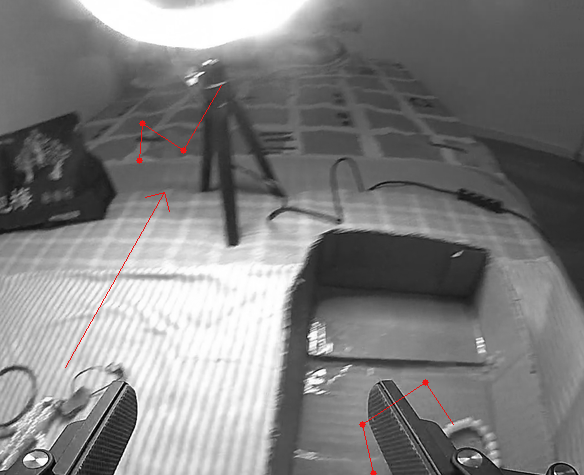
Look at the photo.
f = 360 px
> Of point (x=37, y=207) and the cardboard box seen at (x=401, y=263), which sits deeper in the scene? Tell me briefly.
Farther: point (x=37, y=207)
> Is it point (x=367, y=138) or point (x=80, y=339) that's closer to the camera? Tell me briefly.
Point (x=80, y=339), it seems.
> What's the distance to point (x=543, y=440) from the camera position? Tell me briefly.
About 16.0 cm.
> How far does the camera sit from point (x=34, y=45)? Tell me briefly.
The depth is 62.5 cm.
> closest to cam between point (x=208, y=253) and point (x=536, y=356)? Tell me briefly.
point (x=536, y=356)
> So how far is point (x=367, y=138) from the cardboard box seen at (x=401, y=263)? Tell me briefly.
Just about 41.8 cm.
